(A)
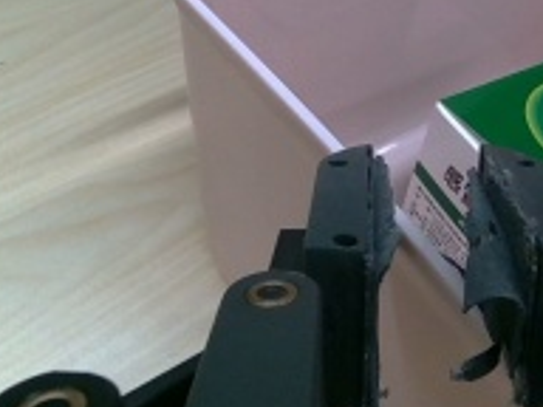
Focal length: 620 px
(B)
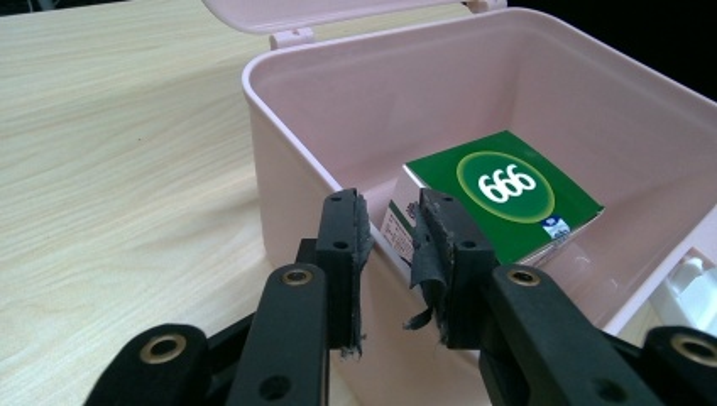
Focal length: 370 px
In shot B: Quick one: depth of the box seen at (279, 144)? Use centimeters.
13.4 centimeters
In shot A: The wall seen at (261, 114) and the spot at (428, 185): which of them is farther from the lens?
The spot at (428, 185)
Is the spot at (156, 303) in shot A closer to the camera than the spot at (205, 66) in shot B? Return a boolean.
True
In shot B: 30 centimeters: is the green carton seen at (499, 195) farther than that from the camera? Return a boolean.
False
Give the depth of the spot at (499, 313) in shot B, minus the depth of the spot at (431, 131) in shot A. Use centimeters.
-12.5 centimeters
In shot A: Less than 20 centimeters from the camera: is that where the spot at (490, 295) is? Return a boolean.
True
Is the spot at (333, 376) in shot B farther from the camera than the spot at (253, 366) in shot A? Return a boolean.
True
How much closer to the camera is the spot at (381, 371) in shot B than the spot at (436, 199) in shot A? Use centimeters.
6.0 centimeters
